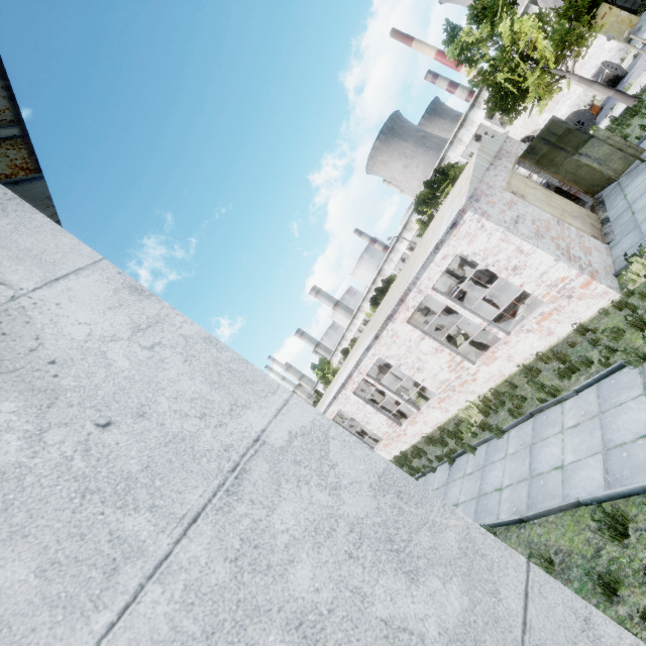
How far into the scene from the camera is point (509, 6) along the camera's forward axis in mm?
17938

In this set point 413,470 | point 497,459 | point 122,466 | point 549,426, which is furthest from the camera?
point 413,470

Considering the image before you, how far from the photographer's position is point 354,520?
1418 mm

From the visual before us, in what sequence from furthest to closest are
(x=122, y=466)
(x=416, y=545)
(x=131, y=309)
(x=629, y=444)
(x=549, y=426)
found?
(x=549, y=426), (x=629, y=444), (x=131, y=309), (x=416, y=545), (x=122, y=466)

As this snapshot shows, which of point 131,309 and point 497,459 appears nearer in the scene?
point 131,309

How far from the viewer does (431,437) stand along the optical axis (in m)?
15.1

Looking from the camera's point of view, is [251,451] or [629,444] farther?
[629,444]

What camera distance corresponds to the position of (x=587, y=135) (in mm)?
12852

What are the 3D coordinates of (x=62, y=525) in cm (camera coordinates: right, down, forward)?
(-92, 71, 114)

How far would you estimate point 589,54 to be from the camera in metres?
28.8

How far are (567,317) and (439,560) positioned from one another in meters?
11.3

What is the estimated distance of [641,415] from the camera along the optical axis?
20.5 feet

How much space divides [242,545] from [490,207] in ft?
38.3

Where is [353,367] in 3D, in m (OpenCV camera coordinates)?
(1.58, 2.30, 16.56)

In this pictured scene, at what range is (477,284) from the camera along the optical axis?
2297 cm

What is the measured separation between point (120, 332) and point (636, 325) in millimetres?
10121

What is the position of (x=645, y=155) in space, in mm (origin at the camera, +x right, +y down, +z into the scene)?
(12980, -6723, 13000)

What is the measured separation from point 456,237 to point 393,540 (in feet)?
34.4

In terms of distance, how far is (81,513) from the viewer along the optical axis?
1.17 meters

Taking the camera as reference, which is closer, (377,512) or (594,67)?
(377,512)

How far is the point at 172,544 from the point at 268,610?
420mm

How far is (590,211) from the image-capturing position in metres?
14.4

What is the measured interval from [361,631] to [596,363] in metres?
9.85
